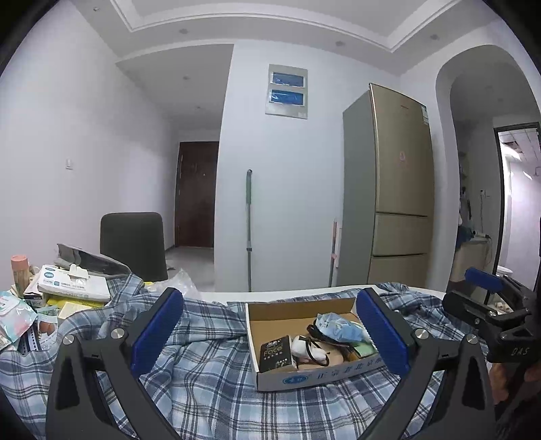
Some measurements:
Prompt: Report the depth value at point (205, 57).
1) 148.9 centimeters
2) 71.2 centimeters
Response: 1

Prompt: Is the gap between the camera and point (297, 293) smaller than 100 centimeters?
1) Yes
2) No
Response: 1

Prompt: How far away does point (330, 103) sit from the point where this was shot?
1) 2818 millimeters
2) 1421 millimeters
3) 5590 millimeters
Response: 2

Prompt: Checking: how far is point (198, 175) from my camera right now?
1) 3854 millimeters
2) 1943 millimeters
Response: 1

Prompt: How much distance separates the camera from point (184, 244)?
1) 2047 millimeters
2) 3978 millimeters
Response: 2

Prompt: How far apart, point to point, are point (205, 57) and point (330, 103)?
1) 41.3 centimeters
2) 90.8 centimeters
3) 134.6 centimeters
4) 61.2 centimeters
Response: 3

